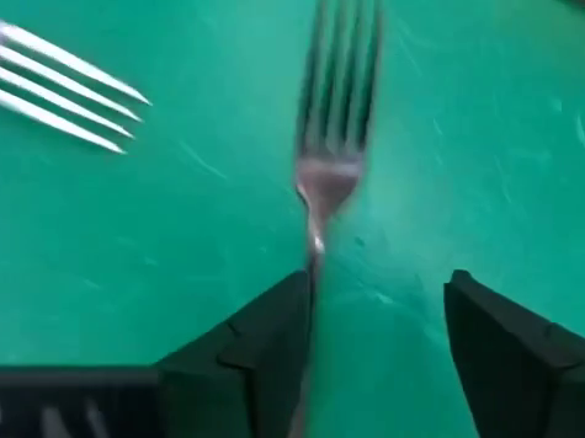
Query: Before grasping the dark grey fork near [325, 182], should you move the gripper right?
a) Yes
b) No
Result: b
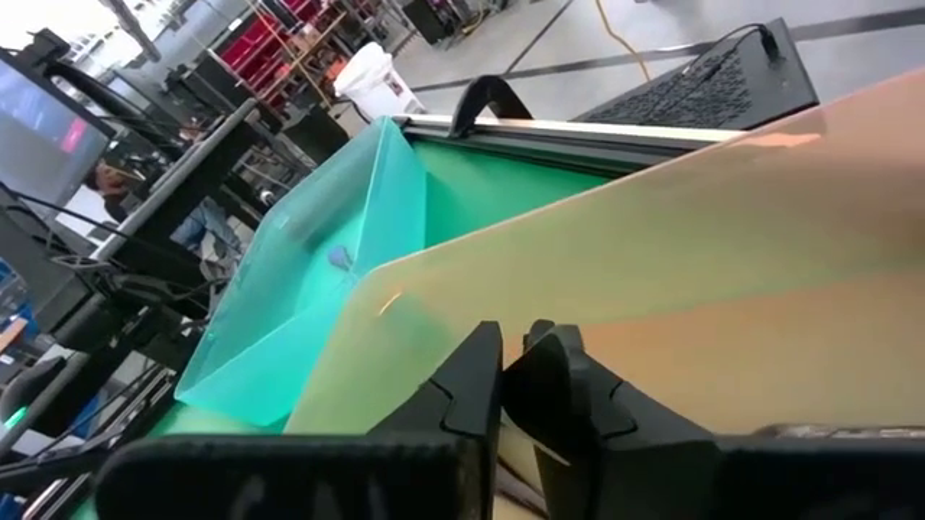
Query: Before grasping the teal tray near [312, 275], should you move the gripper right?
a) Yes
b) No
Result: b
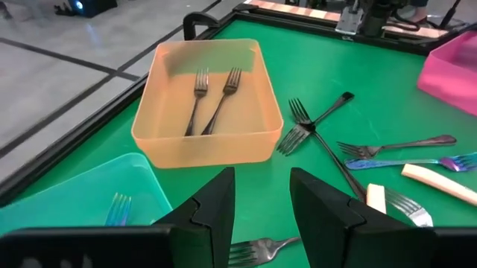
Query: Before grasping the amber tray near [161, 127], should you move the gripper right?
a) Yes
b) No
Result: b
